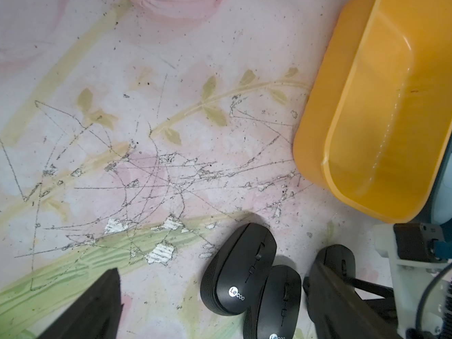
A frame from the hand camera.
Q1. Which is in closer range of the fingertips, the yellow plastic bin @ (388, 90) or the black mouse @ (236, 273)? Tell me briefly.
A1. Closer one's the black mouse.

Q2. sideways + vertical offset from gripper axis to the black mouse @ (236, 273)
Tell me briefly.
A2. The gripper should go 1.8 cm right and 11.6 cm down.

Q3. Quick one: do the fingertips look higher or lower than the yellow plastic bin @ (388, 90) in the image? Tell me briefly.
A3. In the image, the fingertips appear lower than the yellow plastic bin @ (388, 90).

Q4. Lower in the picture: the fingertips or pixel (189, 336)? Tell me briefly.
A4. Pixel (189, 336) is lower in the picture.

